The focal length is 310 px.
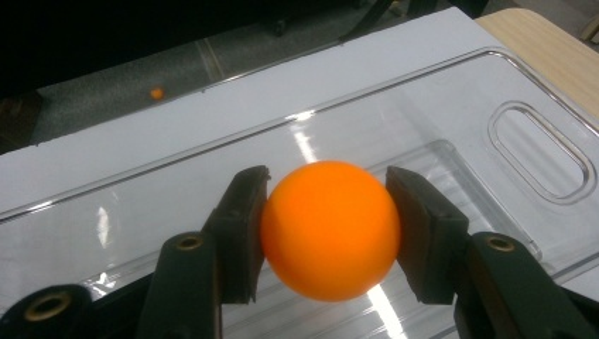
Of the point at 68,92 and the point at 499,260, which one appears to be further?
the point at 68,92

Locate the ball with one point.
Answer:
(329,229)

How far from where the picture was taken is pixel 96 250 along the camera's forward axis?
0.178 m

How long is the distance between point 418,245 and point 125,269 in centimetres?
16.7

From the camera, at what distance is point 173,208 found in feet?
0.623

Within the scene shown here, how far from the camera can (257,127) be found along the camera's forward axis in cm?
22.1

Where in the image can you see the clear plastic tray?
(437, 127)

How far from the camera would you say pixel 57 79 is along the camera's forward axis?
103.9 centimetres

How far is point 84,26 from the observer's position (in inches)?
36.83

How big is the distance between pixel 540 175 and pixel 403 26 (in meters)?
0.172

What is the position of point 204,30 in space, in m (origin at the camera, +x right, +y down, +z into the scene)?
(-0.353, -0.518, 1.140)

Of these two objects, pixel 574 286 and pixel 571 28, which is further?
pixel 571 28

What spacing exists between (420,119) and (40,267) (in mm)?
249

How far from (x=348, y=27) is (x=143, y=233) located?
136.5cm

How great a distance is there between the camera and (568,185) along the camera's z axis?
193mm

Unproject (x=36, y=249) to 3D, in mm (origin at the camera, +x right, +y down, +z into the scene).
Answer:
(-146, 44, 169)

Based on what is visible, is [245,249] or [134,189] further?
[134,189]

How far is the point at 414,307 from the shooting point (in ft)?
0.521

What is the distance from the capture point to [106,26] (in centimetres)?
96.4
